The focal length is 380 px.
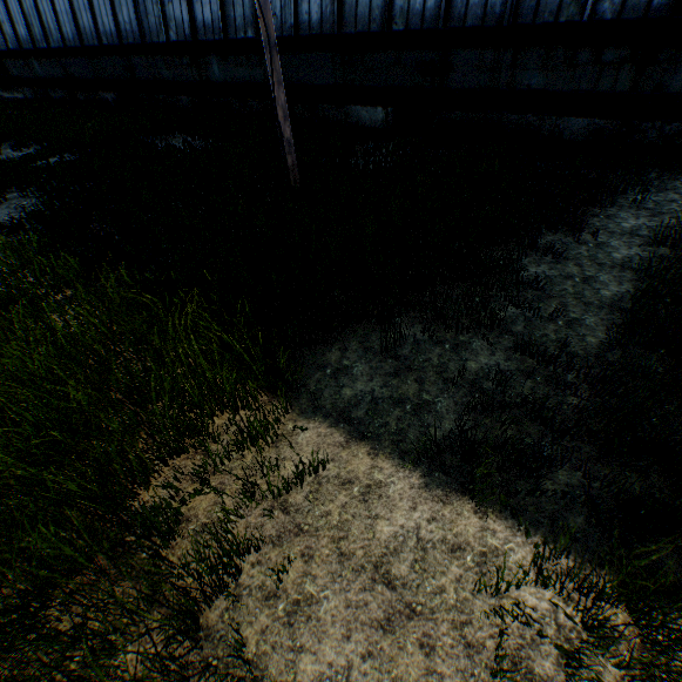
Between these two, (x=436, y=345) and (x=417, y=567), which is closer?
(x=417, y=567)

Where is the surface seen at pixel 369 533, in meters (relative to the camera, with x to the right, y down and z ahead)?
(0.23, 1.53, 2.99)

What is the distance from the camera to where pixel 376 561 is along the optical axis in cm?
284

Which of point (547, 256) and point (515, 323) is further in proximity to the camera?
point (547, 256)

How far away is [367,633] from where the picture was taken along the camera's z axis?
253cm

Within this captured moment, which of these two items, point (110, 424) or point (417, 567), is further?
point (110, 424)

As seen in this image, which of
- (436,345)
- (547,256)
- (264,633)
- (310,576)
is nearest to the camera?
(264,633)

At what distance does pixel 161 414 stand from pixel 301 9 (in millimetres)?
11605

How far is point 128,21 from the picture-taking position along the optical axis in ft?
45.3

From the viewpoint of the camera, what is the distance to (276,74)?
607cm

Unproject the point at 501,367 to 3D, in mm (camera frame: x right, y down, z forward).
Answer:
(1751, 299, 4073)

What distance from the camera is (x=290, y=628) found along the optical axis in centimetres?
259

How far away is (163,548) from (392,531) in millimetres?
1857

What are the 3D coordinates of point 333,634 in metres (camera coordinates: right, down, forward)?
(-0.05, 1.99, 2.55)

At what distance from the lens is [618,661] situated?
2.24 m

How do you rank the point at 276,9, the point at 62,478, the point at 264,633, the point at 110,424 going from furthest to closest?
1. the point at 276,9
2. the point at 110,424
3. the point at 62,478
4. the point at 264,633

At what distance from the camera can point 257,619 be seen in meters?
2.65

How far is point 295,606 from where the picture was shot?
2682 mm

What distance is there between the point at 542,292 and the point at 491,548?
339 cm

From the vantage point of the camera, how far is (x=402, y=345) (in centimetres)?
446

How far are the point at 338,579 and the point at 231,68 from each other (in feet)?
48.5

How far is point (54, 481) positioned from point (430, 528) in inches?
131

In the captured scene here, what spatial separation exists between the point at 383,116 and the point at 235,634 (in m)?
11.2
